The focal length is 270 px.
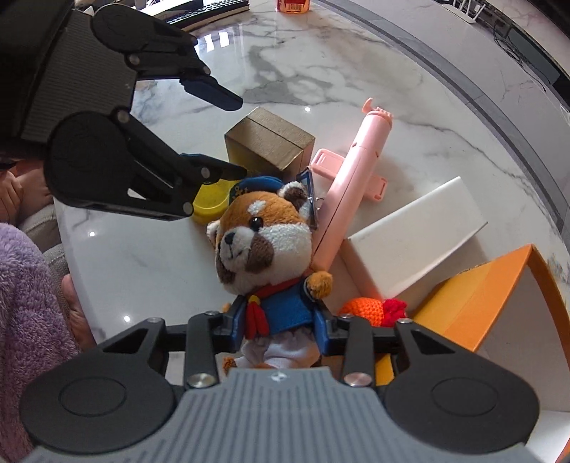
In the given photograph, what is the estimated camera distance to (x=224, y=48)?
12.55 inches

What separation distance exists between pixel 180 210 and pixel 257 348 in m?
0.081

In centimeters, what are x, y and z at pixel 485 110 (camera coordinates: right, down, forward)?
(101.0, -64.1, 91.6)

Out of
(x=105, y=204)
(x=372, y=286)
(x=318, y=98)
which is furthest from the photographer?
(x=318, y=98)

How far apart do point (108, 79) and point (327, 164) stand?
0.629 feet

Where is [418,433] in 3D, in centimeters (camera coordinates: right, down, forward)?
(2.7, 3.8, 3.7)

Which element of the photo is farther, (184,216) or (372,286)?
(372,286)

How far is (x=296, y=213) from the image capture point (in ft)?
0.439

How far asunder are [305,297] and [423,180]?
0.698 feet

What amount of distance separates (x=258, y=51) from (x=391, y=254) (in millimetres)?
334

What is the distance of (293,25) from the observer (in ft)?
1.162

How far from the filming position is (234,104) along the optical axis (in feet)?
0.617

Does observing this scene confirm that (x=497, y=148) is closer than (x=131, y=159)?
No

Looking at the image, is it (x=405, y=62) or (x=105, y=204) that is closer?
(x=105, y=204)

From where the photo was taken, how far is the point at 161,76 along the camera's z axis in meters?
0.134

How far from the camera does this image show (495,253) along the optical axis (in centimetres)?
22.9

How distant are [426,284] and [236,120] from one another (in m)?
0.252

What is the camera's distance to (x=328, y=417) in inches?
1.75

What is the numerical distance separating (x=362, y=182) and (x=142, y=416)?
0.206 m

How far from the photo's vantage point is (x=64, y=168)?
8.1 cm

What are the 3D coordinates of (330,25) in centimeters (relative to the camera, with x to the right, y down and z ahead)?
(8.7, -38.8, 36.2)

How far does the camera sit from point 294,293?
4.92 inches

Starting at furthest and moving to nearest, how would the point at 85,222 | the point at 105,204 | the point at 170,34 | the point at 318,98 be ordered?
the point at 318,98 → the point at 85,222 → the point at 170,34 → the point at 105,204
